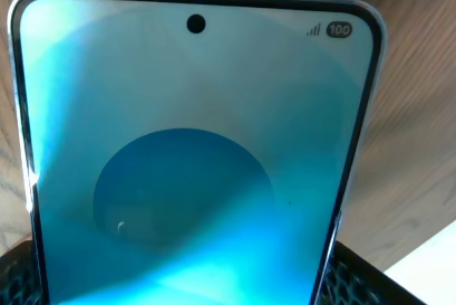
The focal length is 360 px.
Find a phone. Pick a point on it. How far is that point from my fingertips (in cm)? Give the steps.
Where the fingertips would meet: pixel (171, 264), depth ≈ 9.5 cm
Phone: pixel (193, 92), depth ≈ 7.3 cm
Ahead = object depth − fingertip depth = 7.3 − 9.5 = -2.2 cm
Right of the fingertips ≈ 0.5 cm
Down from the fingertips ≈ -4.2 cm
Straight-line distance = √(ahead² + right² + down²) = √((-2.2)² + 0.5² + (-4.2)²) = 4.8 cm
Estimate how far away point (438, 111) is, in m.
0.291
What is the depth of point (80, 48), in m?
0.071
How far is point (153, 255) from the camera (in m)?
0.087
